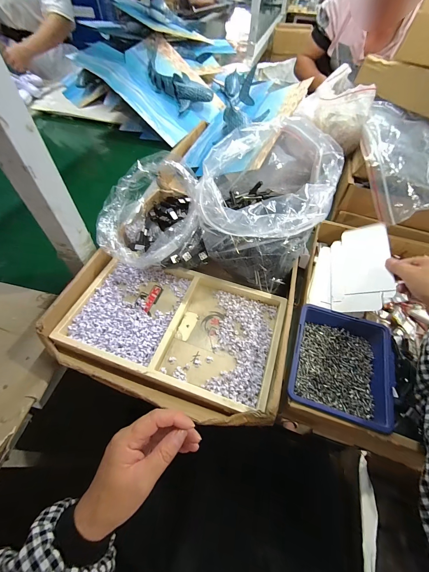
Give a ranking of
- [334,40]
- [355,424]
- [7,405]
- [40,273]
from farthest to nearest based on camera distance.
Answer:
[334,40] → [40,273] → [7,405] → [355,424]

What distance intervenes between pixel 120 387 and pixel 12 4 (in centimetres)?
169.3

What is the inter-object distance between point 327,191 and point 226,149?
16.9cm

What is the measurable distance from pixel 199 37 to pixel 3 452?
4.465 feet

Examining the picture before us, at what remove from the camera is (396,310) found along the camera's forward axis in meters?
0.418

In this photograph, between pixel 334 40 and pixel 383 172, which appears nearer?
pixel 383 172

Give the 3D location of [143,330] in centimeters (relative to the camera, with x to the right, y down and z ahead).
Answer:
(-11.4, 7.0, 39.0)

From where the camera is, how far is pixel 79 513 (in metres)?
0.220

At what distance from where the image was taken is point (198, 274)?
0.446 meters

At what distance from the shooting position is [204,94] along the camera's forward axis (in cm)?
80.6

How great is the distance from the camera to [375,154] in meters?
0.448

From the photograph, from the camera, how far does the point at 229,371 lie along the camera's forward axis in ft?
1.183

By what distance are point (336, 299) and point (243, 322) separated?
0.161 m

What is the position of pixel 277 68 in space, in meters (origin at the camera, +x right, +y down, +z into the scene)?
(0.409, -1.409, 1.588)

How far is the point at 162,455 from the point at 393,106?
72.9cm

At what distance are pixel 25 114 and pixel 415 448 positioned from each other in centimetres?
56.5

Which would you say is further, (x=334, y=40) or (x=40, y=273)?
(x=334, y=40)

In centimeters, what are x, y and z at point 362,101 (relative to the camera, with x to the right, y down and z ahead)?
(29.3, -36.5, 48.6)

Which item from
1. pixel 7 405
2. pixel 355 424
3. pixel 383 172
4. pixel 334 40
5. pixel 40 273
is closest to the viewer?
pixel 355 424

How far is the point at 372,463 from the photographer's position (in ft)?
2.003

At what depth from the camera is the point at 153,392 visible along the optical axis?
13.16 inches

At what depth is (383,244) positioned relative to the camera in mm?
421

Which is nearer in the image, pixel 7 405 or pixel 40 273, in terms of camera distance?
pixel 7 405
